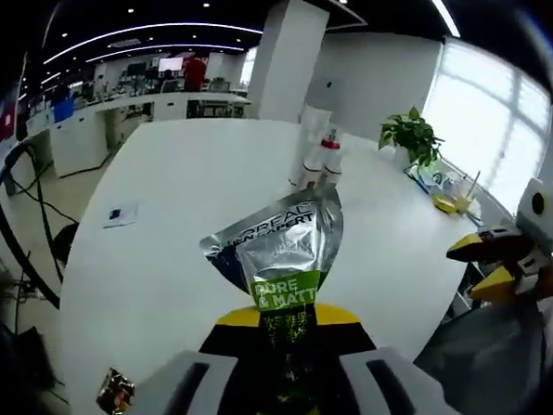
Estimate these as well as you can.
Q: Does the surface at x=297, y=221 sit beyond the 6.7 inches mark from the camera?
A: Nope
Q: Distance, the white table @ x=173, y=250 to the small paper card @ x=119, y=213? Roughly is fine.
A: It comes to 15 centimetres.
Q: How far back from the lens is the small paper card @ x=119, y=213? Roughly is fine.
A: Roughly 26 centimetres from the viewpoint.
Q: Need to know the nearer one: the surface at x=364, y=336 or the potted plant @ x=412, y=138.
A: Closer: the surface at x=364, y=336
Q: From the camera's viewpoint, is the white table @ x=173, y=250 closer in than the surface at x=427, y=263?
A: Yep
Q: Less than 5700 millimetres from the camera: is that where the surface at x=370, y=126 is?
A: Yep
